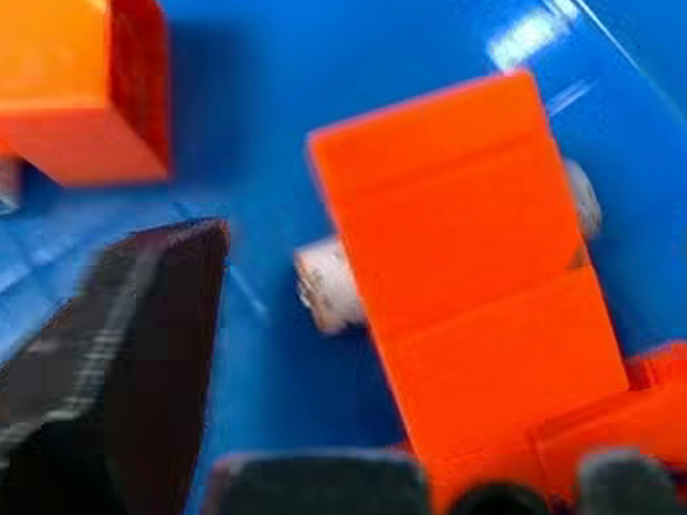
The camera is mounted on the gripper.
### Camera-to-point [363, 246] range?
9.8 centimetres

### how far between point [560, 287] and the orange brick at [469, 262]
1.3 centimetres

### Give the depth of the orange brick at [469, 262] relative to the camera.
10.0 centimetres

